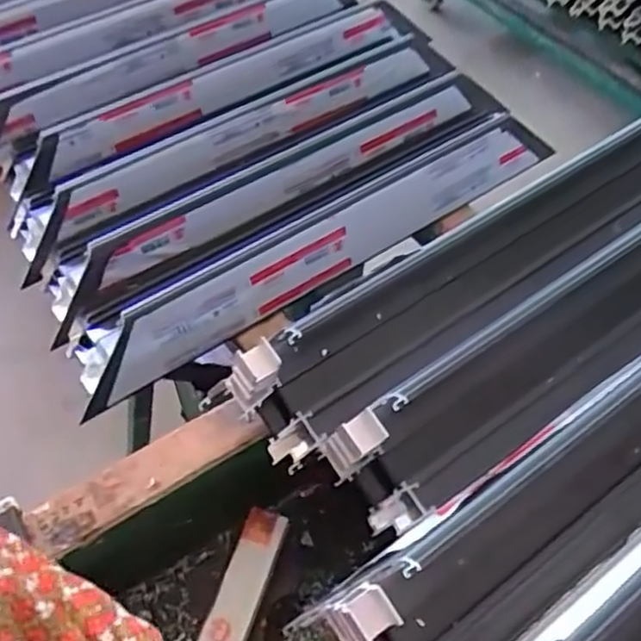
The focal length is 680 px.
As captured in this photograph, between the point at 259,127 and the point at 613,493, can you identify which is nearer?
the point at 613,493

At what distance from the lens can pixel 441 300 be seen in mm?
528

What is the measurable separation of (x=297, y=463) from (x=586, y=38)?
5.850 feet

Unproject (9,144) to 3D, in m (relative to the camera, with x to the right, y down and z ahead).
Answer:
(-0.329, -0.187, 0.723)

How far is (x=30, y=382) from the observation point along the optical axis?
1757 millimetres

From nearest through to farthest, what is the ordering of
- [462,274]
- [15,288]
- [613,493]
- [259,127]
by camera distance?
1. [613,493]
2. [462,274]
3. [259,127]
4. [15,288]

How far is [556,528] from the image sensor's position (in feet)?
1.383

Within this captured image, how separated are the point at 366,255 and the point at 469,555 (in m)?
0.332

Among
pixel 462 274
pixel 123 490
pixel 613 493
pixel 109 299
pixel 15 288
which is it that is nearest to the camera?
pixel 613 493

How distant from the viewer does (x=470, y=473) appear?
0.455 metres

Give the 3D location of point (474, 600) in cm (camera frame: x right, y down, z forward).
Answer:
(9.0, 16.4, 39.9)

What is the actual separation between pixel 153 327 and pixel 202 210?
0.418 feet

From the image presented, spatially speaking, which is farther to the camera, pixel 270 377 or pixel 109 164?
pixel 109 164

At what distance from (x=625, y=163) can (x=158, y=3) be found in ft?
1.872

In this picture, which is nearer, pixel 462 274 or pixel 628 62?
pixel 462 274

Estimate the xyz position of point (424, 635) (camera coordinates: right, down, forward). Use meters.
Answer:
(0.059, 0.179, 0.389)

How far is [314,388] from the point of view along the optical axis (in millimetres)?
484

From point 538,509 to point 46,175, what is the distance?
1.838 ft

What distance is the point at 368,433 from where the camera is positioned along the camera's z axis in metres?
0.428

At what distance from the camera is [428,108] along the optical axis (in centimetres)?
72.1

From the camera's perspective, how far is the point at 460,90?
0.728m

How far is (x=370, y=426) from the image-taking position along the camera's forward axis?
428 mm

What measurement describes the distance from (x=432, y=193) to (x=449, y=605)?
1.337ft
